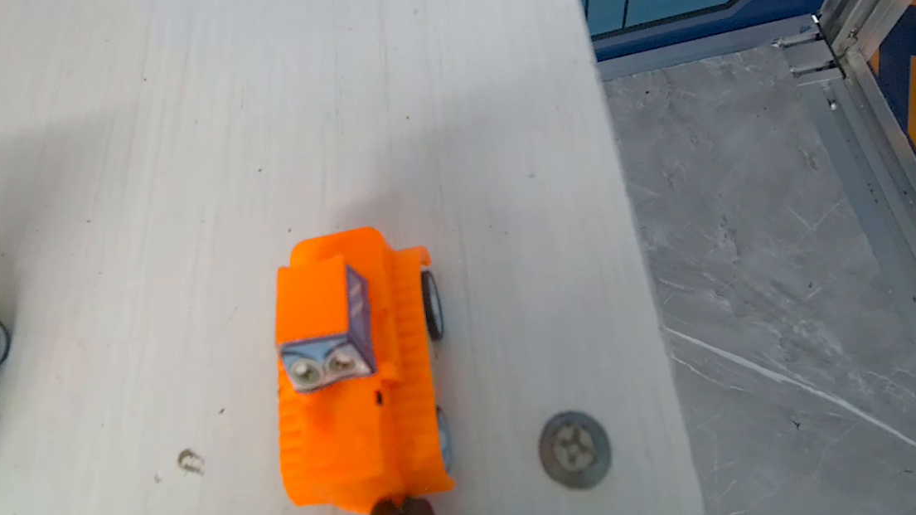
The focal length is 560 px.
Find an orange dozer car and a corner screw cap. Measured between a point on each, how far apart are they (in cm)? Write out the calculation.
Orange dozer car: at (355, 364), depth ≈ 8.8 cm
Corner screw cap: at (574, 449), depth ≈ 9.8 cm
Gap across the image ≈ 4.1 cm
Depth gap = 9.8 - 8.8 = 1.0 cm
Distance = sqrt(gap across the image^2 + depth gap^2) = sqrt(4.1^2 + 1.0^2) = 4.2 cm
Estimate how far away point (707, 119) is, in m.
0.486
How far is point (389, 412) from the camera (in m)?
0.091
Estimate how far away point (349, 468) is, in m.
0.086
